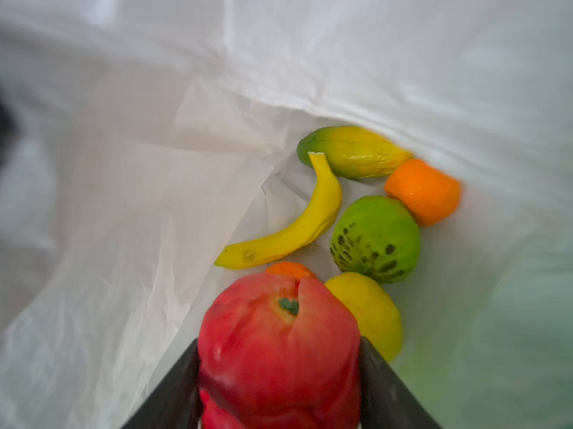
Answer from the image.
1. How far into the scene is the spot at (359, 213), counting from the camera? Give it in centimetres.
19.2 centimetres
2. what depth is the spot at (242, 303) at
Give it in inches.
3.2 inches
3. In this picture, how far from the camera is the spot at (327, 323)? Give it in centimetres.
8.1 centimetres
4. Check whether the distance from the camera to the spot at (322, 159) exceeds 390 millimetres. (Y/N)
N
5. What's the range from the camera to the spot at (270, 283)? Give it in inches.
3.5 inches
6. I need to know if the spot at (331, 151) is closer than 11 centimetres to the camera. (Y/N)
N
